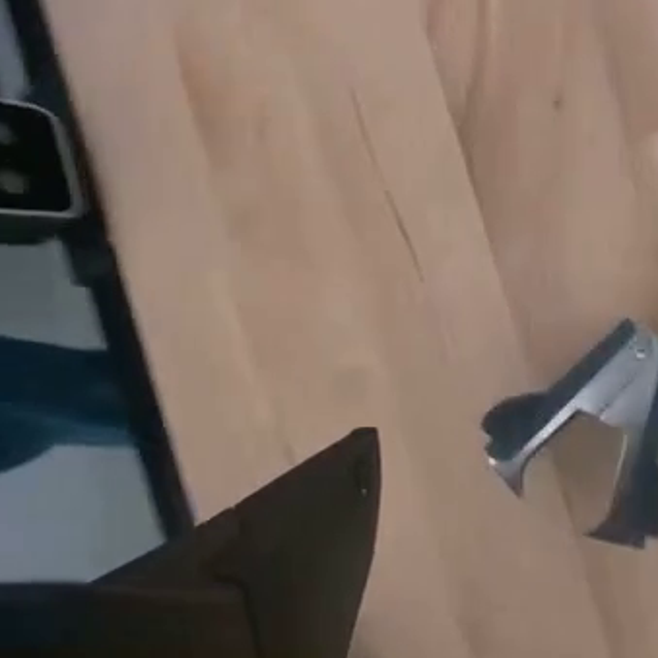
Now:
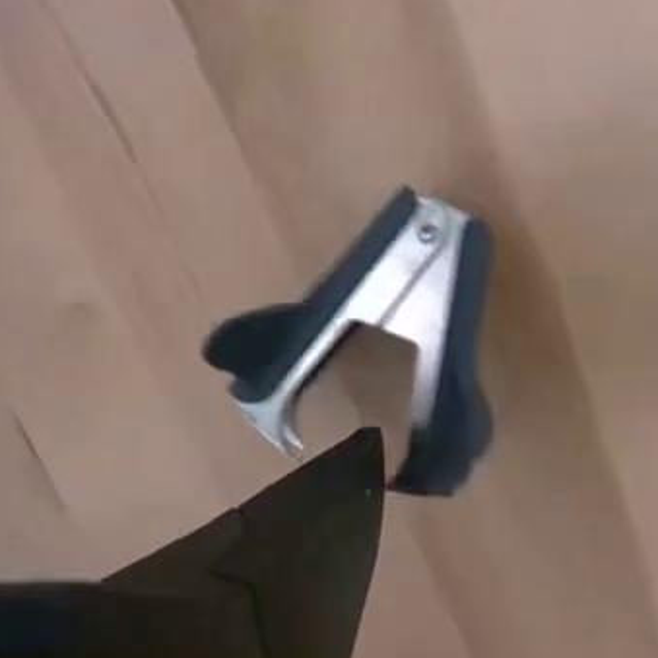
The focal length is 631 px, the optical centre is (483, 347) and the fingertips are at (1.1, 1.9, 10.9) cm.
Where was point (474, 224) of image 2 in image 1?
out of view
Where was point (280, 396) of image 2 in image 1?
[521, 458]
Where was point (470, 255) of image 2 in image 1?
out of view
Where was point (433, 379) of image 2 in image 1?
[635, 459]
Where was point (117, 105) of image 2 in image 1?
[413, 235]
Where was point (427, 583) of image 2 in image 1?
[601, 620]
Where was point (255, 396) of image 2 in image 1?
[503, 456]
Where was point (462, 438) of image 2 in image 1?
[653, 506]
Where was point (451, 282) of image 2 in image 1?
[653, 390]
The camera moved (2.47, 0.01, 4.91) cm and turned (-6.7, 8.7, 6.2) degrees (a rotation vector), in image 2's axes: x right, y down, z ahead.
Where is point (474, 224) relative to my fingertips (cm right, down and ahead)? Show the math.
Match in image 1: out of view, so can't triangulate
Depth by eye ~ 11.7 cm
Right of the camera = (x - centre x) * depth / focal length = (474 - 483) * 11.7 / 631 = -0.2 cm
Down from the camera = (y - centre y) * depth / focal length = (224 - 347) * 11.7 / 631 = -2.3 cm
Offset = (right, down, depth) - fingertips = (-0.2, -2.3, 11.7) - (1.1, 1.9, 10.9) = (-1.3, -4.2, 0.8) cm
Would the fingertips close on that exact spot? no
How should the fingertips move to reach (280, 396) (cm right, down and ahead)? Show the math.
Match in image 1: (521, 458)
Lens distortion: small
Without the rotation = (521, 458) rotated by (6.7, -8.7, -6.2) degrees = (433, 384)
Shift in x = 433 - 280 = 153 px
Pixels from centre = 433 - 483 = -50 px
Depth = (focal length * move right - pixels from centre * move ahead) / shift = (631 * 2.47 - (-50) * 4.91) / 153 = (1558.57 - (-245.5)) / 153 = 1804.07 / 153 = 11.8 cm
Right of the camera = (x - centre x) * depth / focal length = (280 - 483) * 11.8 / 631 = -3.8 cm
Down from the camera = (y - centre y) * depth / focal length = (396 - 347) * 11.8 / 631 = 0.9 cm
Offset = (right, down, depth) - fingertips = (-3.8, 0.9, 11.8) - (1.1, 1.9, 10.9) = (-4.9, -1.0, 0.9) cm
Would the fingertips close on that exact spot? maybe
